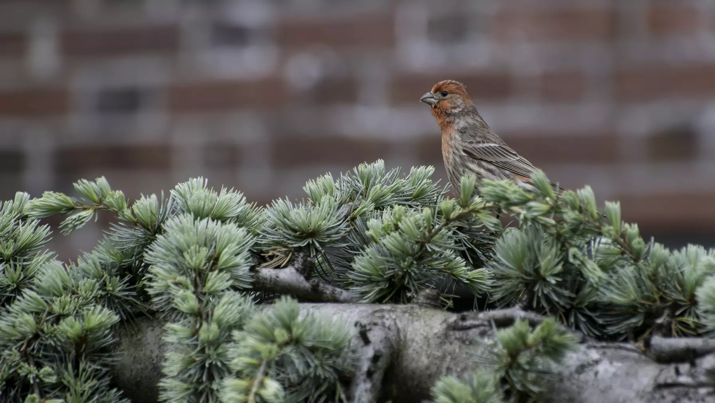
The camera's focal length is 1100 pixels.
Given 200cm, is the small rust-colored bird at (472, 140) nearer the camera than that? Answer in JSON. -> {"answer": true}
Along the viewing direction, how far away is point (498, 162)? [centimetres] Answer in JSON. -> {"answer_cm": 85.3}
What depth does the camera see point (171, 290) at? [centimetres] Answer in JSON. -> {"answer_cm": 47.0}
